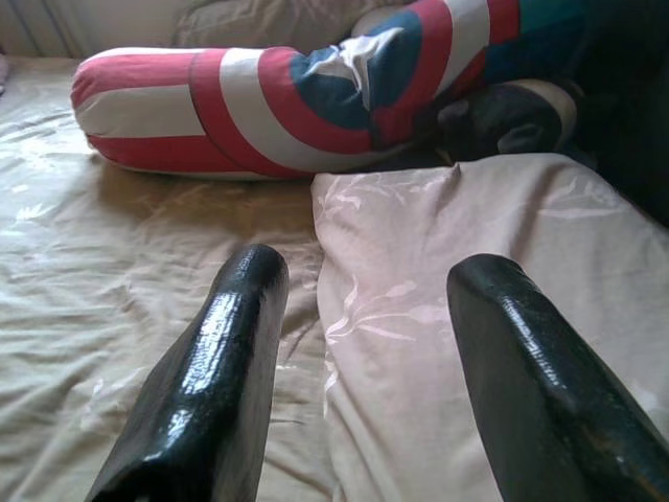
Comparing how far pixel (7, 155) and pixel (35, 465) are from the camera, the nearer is pixel (35, 465).
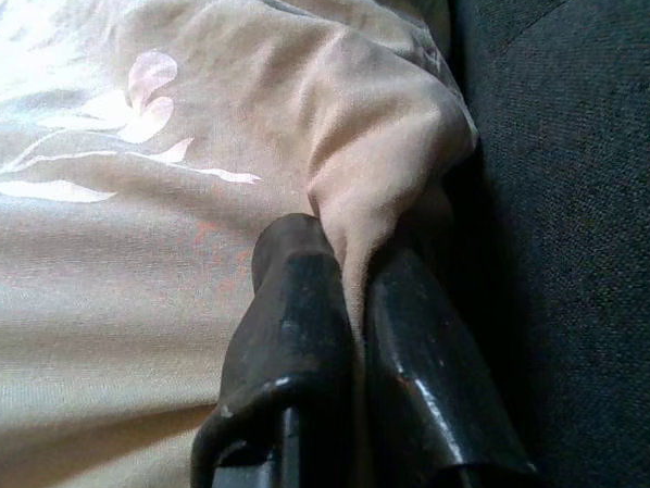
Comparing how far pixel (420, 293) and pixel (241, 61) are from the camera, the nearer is pixel (420, 293).
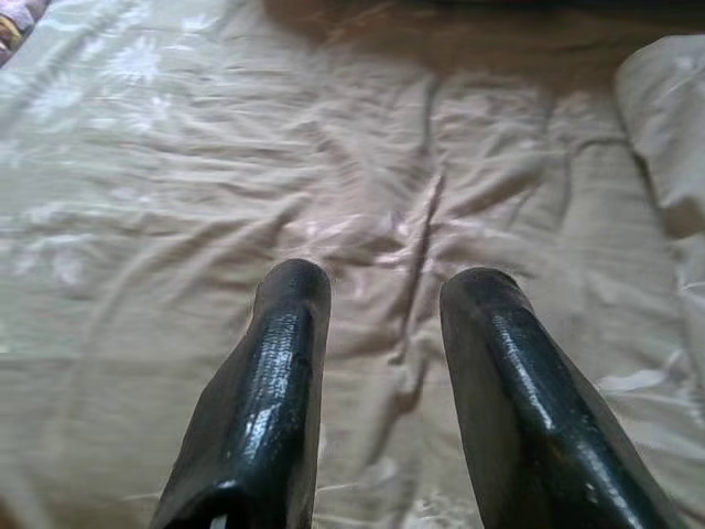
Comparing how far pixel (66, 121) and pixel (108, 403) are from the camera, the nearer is pixel (108, 403).
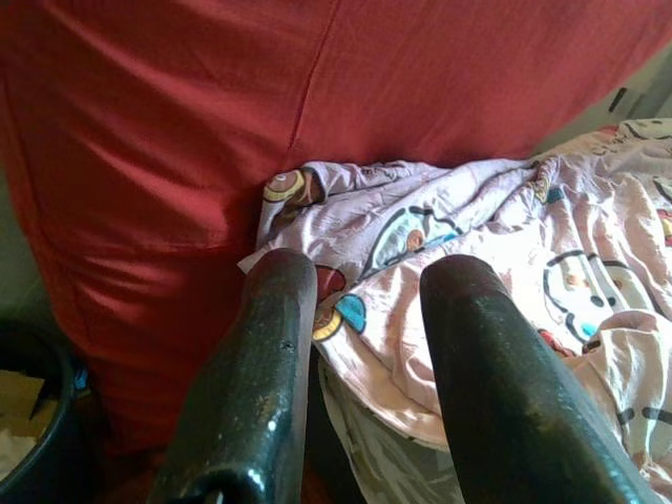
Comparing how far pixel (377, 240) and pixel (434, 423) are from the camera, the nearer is pixel (434, 423).
